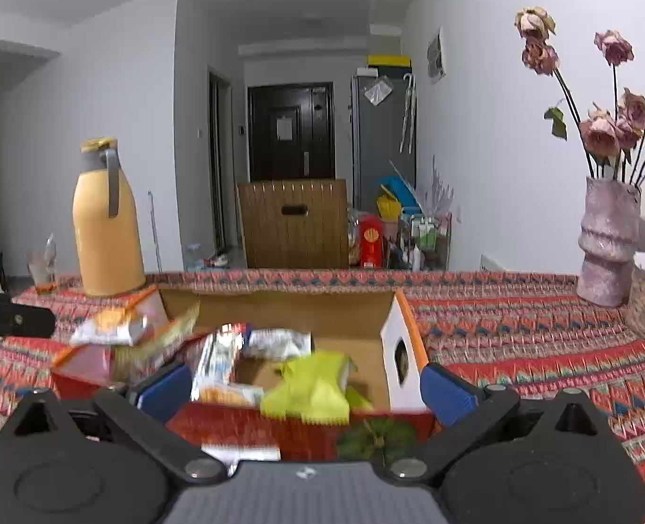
Prompt: If I'm looking through this camera, how far away is pixel 46,85? (in meters)
Response: Maybe 2.338 metres.

Prompt: Let me know the depth of pixel 582,270. (in meters)
Response: Looks like 0.564 metres.

Prompt: For this image, determine the depth of pixel 103,284. (in meters)
Response: Its depth is about 0.585 metres.

Prompt: Pixel 238,410 to pixel 582,270, how far? (in meters)
Response: Around 0.684 metres, point to point.

Prompt: Can you tell how far pixel 183,482 is from the camera? (in meters)
Response: About 0.049 metres from the camera.

Prompt: Which of pixel 238,410 and pixel 356,331 is at the greater distance from the camera?
Response: It's pixel 356,331.

